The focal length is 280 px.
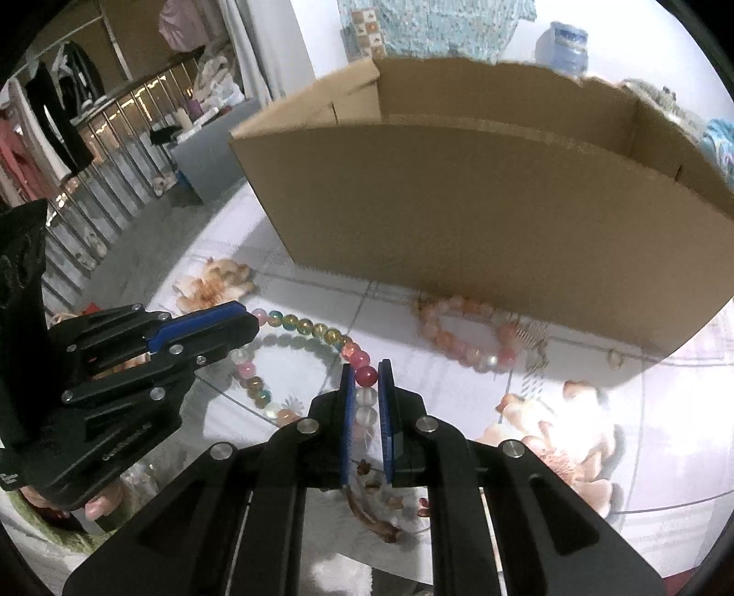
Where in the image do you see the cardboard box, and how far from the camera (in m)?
(482, 220), 0.104 m

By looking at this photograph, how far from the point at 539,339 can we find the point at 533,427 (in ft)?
0.172

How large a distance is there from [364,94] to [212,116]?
1.450 m

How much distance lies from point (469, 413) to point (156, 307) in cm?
28.9

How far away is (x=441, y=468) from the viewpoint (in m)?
0.062

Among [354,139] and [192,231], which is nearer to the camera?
[354,139]

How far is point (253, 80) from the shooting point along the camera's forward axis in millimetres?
1254

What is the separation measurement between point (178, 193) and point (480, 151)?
7.203ft

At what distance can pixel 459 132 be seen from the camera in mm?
75

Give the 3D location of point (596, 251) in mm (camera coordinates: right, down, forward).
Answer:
(95, -21, 85)

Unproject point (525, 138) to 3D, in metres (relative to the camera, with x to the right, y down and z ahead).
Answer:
(0.049, -0.050, 0.065)

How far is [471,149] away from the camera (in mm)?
79

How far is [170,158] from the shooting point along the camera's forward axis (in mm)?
1761

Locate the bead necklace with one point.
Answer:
(317, 328)

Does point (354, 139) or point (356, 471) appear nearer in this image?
point (354, 139)

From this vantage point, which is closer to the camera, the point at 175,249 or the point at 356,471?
the point at 356,471

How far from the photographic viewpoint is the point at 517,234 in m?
0.101

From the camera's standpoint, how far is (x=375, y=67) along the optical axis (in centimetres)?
21.6

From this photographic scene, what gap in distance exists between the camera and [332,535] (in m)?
0.108
